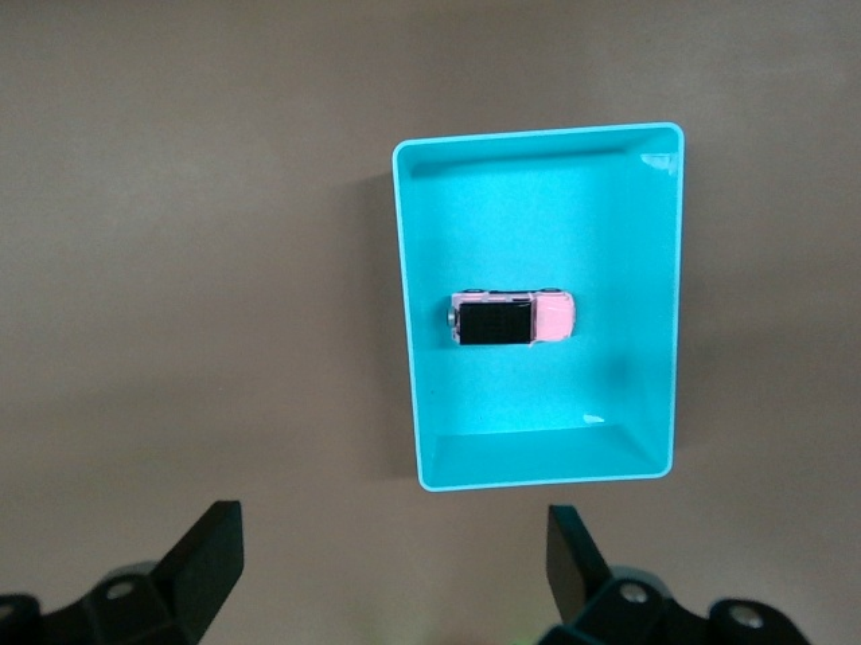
[request] Which way and how far, on each of its three axes, should the hand travel to reach the jeep @ x=513, y=317? No need to be exact. (Use absent if it's out of view.)
[reply] 9 cm to the right, then 3 cm up, then 36 cm forward
[request] The bin @ x=538, y=136 on the left side of the tool? Answer yes or no. (Use absent if it's out of view.)
[reply] No
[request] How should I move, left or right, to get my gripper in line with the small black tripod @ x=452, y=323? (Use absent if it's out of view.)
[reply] absent
